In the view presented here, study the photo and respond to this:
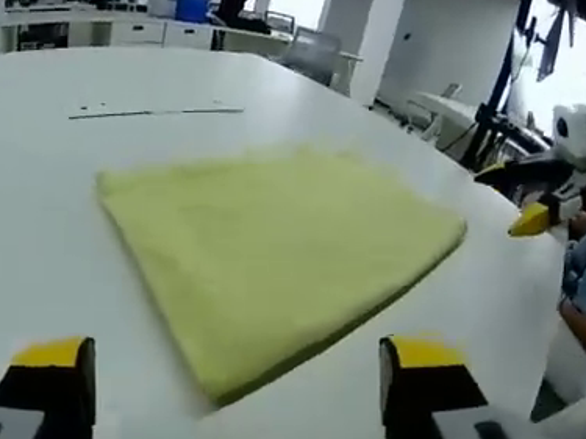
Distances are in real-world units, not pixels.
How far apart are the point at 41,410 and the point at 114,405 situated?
99 mm

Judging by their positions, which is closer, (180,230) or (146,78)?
(180,230)

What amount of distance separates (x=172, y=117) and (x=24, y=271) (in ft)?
1.071

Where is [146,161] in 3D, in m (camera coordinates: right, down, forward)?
(-0.156, -0.062, 0.324)

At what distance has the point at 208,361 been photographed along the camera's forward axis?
172 mm

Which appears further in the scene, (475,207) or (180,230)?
(475,207)

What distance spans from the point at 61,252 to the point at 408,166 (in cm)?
53.5

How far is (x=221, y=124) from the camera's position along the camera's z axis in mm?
465

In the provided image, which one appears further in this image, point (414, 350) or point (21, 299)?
point (21, 299)

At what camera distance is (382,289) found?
271mm

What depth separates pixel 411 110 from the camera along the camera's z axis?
3.010 metres

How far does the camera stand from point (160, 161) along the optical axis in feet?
1.092

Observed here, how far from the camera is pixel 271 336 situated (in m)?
0.200

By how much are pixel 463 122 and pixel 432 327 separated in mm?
2083

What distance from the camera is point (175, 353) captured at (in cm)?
17.3

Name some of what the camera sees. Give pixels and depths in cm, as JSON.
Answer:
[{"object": "yellow-green garment", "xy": [274, 250], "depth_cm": 26.7}]

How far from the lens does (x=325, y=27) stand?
14.161 feet

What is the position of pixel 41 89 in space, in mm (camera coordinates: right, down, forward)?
(-421, -223, 410)
